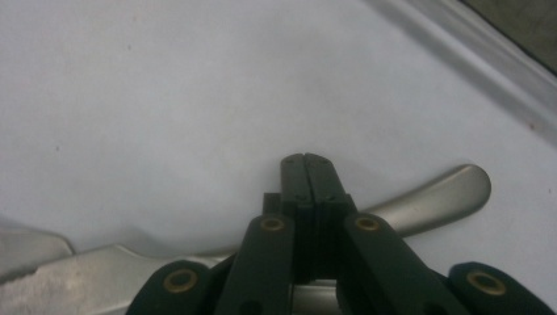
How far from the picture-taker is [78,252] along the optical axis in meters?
0.094

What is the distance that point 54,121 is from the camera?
4.32 inches

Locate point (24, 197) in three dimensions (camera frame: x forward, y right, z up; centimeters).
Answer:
(10.6, -9.5, -1.5)

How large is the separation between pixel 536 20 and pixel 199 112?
0.132 m

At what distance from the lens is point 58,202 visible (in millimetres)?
106

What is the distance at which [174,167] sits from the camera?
4.33 inches

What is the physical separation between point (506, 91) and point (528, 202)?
0.047 metres

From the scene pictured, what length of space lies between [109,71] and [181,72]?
0.028 m

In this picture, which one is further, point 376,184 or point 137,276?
point 376,184

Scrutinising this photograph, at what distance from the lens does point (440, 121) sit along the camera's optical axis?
11.7cm

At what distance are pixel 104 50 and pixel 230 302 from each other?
0.371ft

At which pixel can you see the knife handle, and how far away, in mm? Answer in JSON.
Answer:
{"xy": [434, 197], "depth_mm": 111}

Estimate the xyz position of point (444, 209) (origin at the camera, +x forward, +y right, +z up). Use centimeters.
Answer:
(11.1, 6.5, -2.0)

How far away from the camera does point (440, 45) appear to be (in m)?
0.121

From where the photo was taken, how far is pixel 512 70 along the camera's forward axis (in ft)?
0.399

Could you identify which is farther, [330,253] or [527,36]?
[527,36]

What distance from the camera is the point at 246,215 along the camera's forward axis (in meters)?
0.109
